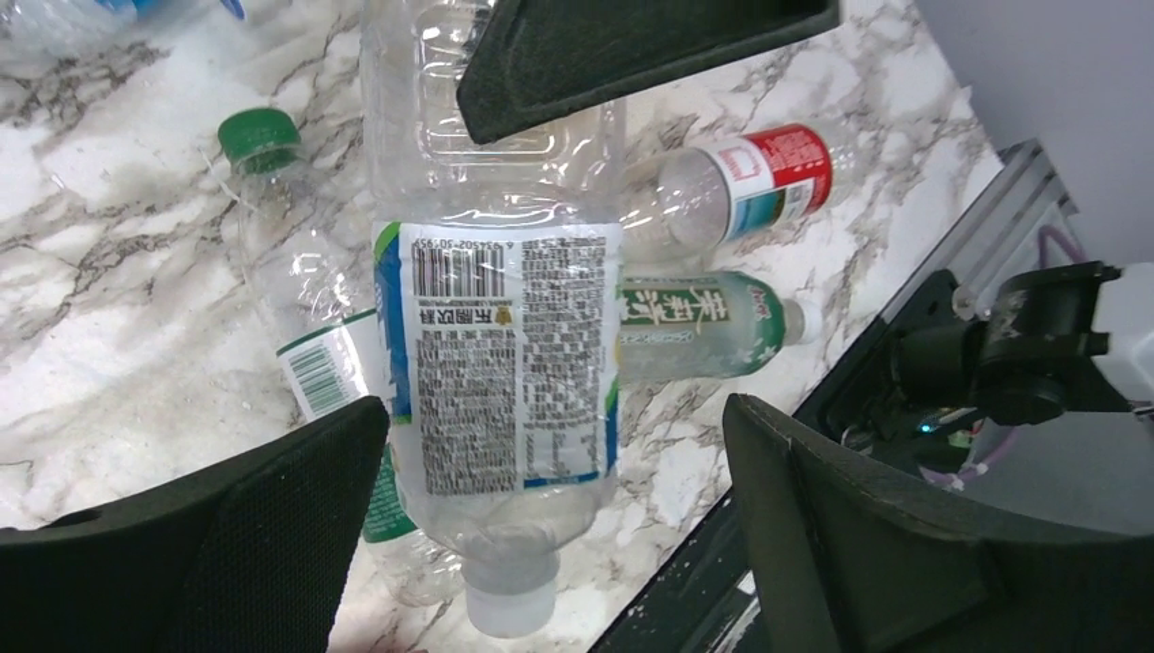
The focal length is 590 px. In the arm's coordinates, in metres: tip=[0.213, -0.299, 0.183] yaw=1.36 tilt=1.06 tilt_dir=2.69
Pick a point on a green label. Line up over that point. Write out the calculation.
Green label: at (387, 520)
Going straight down, the gripper lands at: (553, 407)
Offset right in the picture: about -0.025 m
Offset up in the picture: about -0.044 m
Picture right, in the arm's axes = (cos(yaw), sin(yaw)) = (cos(1.36), sin(1.36)) = (0.209, 0.978)
Picture up, in the arm's axes = (-sin(yaw), cos(yaw)) = (-0.978, 0.209)
Move = offset right * picture right + offset up * picture up = -0.025 * (0.209, 0.978) + (-0.044) * (-0.978, 0.209) = (0.038, -0.034) m
New position = tip + move = (0.213, -0.299) + (0.038, -0.034) = (0.251, -0.333) m
Distance to move = sqrt(0.038^2 + (-0.034)^2) = 0.051 m
Already lined up (within 0.02 m)? 0.051 >= 0.02, so no
